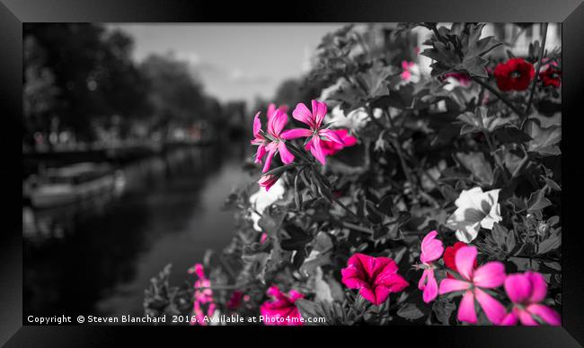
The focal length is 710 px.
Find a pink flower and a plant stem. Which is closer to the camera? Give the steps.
Pink flower: pixel (475, 286), depth: about 51.3 cm
Plant stem: pixel (536, 72), depth: about 68.9 cm
Depths: 51.3 < 68.9
Answer: pink flower
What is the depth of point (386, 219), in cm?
69.4
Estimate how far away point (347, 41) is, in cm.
82.4
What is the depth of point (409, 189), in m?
0.860
